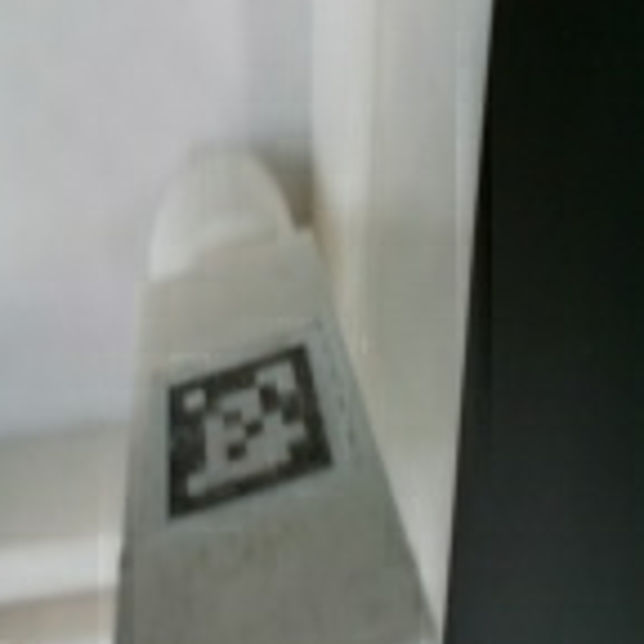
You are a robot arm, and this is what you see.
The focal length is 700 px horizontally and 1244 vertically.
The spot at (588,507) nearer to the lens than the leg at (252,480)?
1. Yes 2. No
2
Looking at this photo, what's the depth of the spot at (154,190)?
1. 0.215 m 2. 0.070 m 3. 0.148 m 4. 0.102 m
3
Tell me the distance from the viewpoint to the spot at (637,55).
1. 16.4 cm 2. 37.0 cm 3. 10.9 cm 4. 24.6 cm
1
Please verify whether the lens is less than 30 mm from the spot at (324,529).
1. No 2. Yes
1
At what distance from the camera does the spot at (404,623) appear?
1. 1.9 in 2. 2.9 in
2
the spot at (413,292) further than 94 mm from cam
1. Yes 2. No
1
